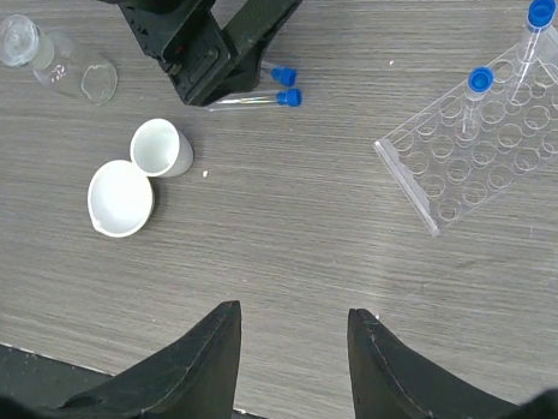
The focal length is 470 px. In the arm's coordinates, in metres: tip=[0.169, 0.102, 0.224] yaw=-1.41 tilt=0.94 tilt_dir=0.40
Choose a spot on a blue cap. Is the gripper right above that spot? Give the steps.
Blue cap: at (543, 7)
Where the gripper would land: (383, 292)
Gap right in the image ≈ 0.096 m
Gap up in the image ≈ 0.155 m
Image right, in the arm's axes = (cos(yaw), sin(yaw)) = (cos(-1.41), sin(-1.41)) = (0.160, -0.987)
Image up, in the arm's axes = (-sin(yaw), cos(yaw)) = (0.987, 0.160)
Move = gap right × image right + gap up × image up = 0.096 × (0.160, -0.987) + 0.155 × (0.987, 0.160) = (0.168, -0.070) m
Target = tip + move = (0.169, 0.102) + (0.168, -0.070) = (0.337, 0.032) m
Distance to move = √(0.168² + (-0.070)²) = 0.182 m
Lined up (within 0.02 m)? 0.182 ≥ 0.02, so no
